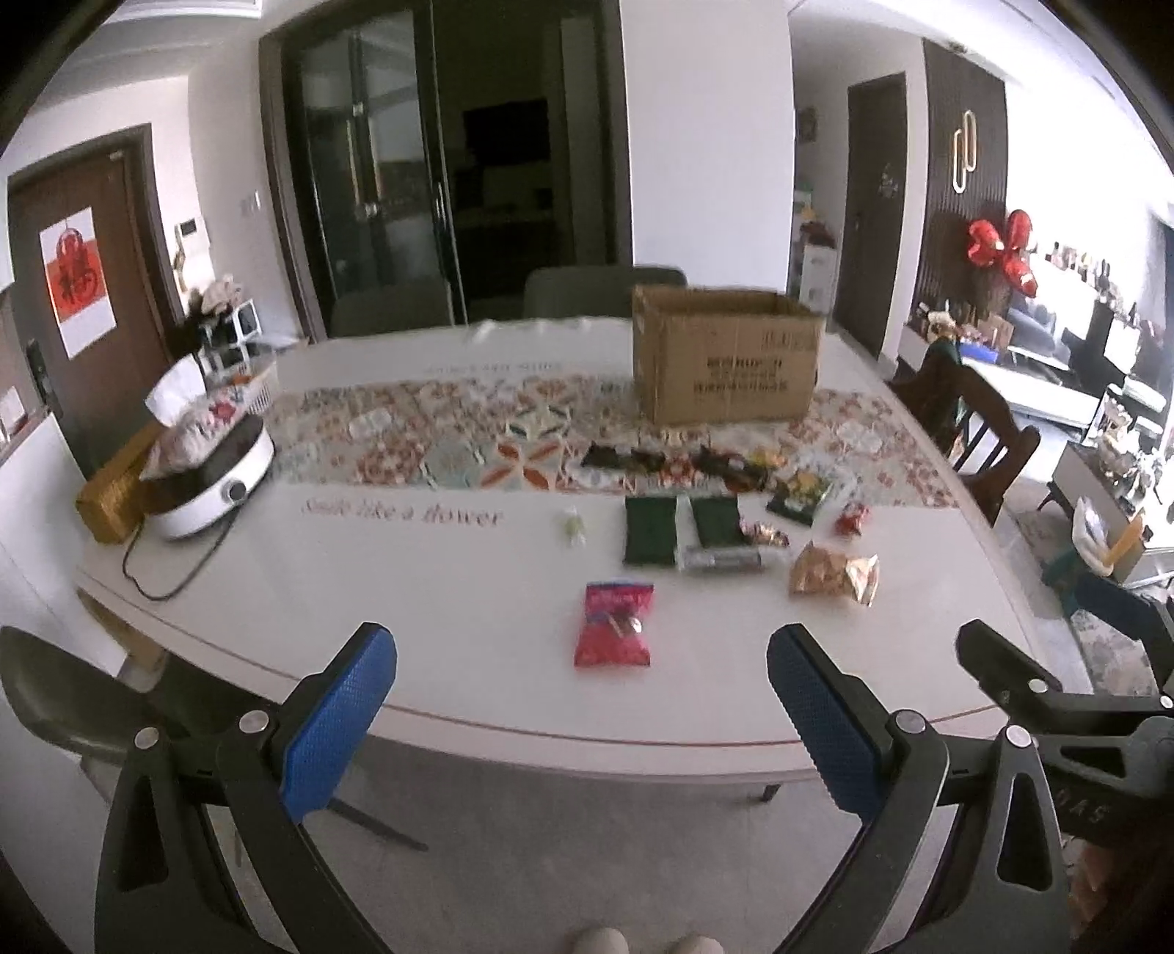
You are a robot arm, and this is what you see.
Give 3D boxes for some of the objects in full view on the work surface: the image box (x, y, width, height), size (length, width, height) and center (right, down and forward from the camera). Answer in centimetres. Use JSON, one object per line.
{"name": "pink snack bag", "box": [575, 582, 78, 85], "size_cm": [7.4, 5.4, 1.6], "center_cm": [2.3, 11.7, 34.2]}
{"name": "clear plastic tube", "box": [678, 547, 89, 26], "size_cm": [7.6, 2.0, 2.3], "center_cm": [11.9, 7.7, 37.9]}

